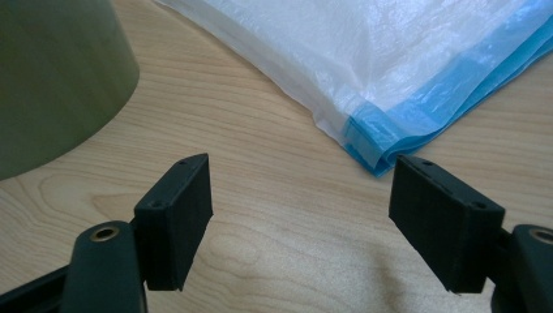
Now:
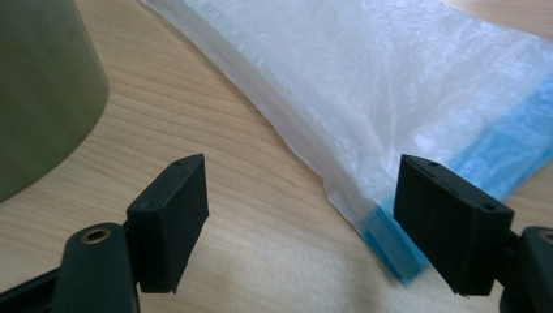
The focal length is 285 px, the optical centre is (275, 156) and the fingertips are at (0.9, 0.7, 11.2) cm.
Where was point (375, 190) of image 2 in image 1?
[348, 105]
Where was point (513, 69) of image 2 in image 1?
[483, 11]
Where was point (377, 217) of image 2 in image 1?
[350, 125]
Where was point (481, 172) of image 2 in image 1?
[446, 92]
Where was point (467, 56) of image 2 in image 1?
[443, 6]
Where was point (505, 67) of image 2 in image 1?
[477, 10]
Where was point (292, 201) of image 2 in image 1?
[287, 130]
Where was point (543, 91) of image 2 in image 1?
[507, 24]
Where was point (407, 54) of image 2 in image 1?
[387, 11]
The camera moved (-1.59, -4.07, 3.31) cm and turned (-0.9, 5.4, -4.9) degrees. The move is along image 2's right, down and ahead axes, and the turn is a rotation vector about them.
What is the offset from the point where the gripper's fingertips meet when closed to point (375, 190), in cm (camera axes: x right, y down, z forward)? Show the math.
In image 1: (348, 105)
Lens distortion: small
With the camera's turn undone = (348, 105) rotated by (0.9, -5.4, 4.9) degrees = (324, 107)
Shift in y = 107 - 190 = -83 px
Pixels from centre = 107 - 156 = -49 px
Depth = (focal length · move down - pixels from centre · move ahead) / shift = (285 · (-4.07) - (-49) · 3.31) / (-83) = (-1159.95 - (-162.19)) / (-83) = -997.76 / (-83) = 12.0 cm
Right of the camera = (x - centre x) · depth / focal length = (375 - 275) · 12.0 / 285 = 4.2 cm
Down from the camera = (y - centre y) · depth / focal length = (190 - 156) · 12.0 / 285 = 1.4 cm
From the fingertips = (right, down, depth) - fingertips = (4.2, 1.4, 12.0) - (0.9, 0.7, 11.2) = (3.3, 0.7, 0.8) cm
Would closing now pinch that exact spot? maybe
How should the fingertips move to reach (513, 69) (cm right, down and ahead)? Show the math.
In image 1: (483, 11)
Lens distortion: small
With the camera's turn undone = (483, 11) rotated by (0.9, -5.4, 4.9) degrees = (457, 31)
Shift in x = 457 - 513 = -56 px
Pixels from centre = 457 - 275 = 182 px
Depth = (focal length · move right - pixels from centre · move ahead) / shift = (285 · (-1.59) - 182 · 3.31) / (-56) = (-453.15 - 602.42) / (-56) = -1055.57 / (-56) = 18.8 cm
Right of the camera = (x - centre x) · depth / focal length = (513 - 275) · 18.8 / 285 = 15.7 cm
Down from the camera = (y - centre y) · depth / focal length = (69 - 156) · 18.8 / 285 = -5.7 cm
From the fingertips = (right, down, depth) - fingertips = (15.7, -5.7, 18.8) - (0.9, 0.7, 11.2) = (14.8, -6.4, 7.6) cm
Would closing now pinch that exact spot? no
